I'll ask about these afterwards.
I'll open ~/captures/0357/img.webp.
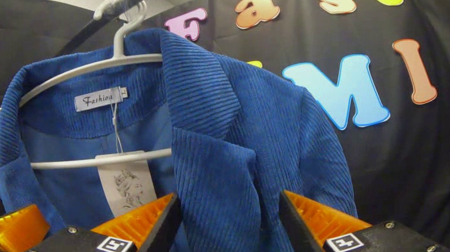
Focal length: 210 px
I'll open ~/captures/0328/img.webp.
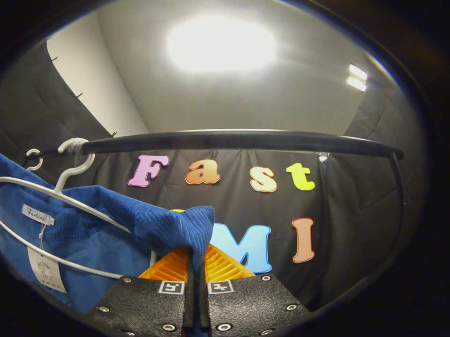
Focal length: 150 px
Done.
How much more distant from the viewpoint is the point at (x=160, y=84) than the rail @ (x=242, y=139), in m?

1.388m

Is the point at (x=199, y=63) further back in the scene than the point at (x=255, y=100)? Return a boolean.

False

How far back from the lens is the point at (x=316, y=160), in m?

1.078m

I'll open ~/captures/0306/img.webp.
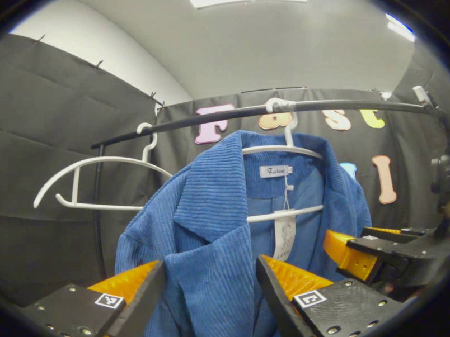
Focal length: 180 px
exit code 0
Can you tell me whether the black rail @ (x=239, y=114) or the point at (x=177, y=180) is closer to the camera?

The point at (x=177, y=180)

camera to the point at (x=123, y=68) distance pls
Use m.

1.246m

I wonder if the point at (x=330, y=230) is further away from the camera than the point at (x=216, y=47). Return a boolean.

False

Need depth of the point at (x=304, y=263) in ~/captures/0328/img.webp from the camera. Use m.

0.534m

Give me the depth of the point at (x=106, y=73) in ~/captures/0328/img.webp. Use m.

0.984m

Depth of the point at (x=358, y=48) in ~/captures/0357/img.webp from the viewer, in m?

0.611m

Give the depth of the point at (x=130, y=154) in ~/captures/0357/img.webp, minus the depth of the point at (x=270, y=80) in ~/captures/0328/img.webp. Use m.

-1.309m

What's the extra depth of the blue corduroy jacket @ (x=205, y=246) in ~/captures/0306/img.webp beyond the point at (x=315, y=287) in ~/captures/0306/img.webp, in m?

0.055m

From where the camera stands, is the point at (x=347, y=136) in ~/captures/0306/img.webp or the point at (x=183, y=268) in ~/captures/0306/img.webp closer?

The point at (x=183, y=268) in ~/captures/0306/img.webp

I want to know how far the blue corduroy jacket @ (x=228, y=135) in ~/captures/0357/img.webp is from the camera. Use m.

0.160m

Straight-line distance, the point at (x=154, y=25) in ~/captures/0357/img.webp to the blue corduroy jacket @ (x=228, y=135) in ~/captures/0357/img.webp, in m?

1.236m

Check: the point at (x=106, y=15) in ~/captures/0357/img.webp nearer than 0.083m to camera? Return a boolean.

False

